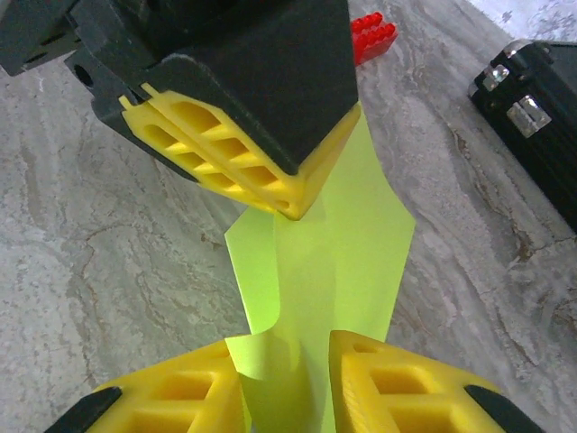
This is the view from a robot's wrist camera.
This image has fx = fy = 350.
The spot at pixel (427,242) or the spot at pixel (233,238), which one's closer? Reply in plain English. The spot at pixel (233,238), I think.
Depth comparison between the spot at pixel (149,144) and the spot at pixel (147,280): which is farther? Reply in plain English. The spot at pixel (147,280) is further.
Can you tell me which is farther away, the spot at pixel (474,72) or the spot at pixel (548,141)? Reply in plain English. The farther one is the spot at pixel (474,72).
